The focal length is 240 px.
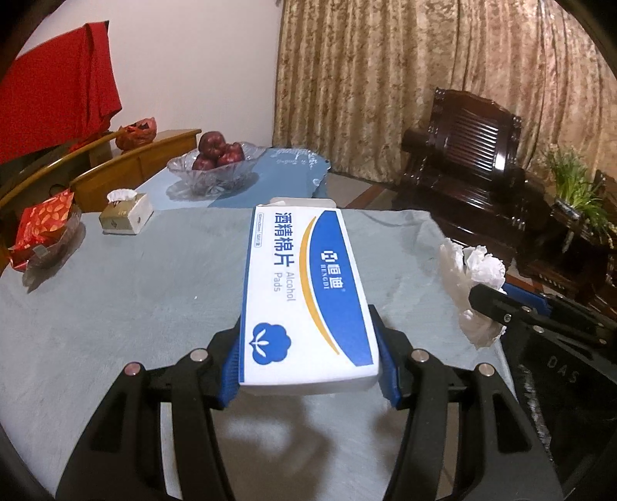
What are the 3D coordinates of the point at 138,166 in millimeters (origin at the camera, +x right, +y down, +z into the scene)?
(-871, -434, 931)

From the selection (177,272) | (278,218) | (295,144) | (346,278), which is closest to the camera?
(346,278)

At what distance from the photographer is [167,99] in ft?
3.882

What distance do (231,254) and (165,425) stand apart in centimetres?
26.7

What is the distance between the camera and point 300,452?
15.0cm

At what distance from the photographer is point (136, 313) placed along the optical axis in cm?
25.5

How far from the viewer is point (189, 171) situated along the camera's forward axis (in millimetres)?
464

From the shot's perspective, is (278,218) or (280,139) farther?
(280,139)

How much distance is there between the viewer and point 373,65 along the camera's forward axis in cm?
151.8

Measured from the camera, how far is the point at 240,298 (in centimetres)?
29.4

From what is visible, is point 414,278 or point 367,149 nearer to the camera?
point 414,278

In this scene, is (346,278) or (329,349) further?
(346,278)

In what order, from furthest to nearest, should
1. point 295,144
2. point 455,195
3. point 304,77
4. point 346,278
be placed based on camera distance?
point 295,144 > point 304,77 > point 455,195 > point 346,278

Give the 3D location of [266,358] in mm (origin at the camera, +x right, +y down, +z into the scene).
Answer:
(-16, 40, 81)

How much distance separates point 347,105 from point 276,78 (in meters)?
0.856

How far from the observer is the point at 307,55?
1703mm

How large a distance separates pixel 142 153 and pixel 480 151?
2097 millimetres

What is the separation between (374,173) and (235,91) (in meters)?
1.472

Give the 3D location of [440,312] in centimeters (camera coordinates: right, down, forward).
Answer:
(17.5, 8.2, 27.3)

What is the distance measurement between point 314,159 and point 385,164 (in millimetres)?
1293

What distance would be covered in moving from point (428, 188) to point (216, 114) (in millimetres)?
1682

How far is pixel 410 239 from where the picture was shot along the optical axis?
0.389 metres

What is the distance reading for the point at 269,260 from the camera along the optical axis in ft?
0.372
